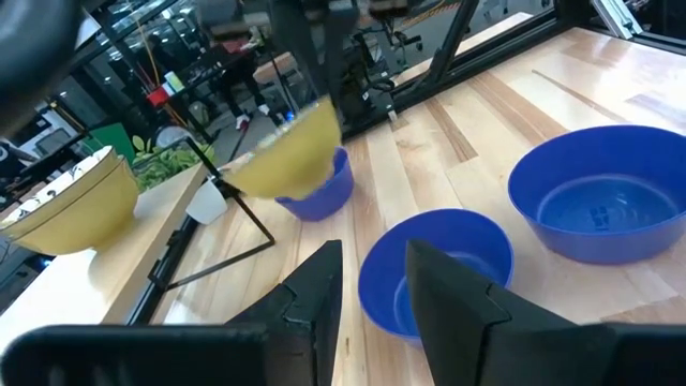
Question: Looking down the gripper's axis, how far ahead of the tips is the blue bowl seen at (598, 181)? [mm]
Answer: It's 198 mm.

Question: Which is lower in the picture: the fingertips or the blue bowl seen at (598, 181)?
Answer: In the picture, the fingertips appear lower than the blue bowl seen at (598, 181).

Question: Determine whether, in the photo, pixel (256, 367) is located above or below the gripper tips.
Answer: In the photo, pixel (256, 367) is below the gripper tips.

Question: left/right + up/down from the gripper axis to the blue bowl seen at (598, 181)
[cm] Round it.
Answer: Shift 22 cm right and 4 cm down.

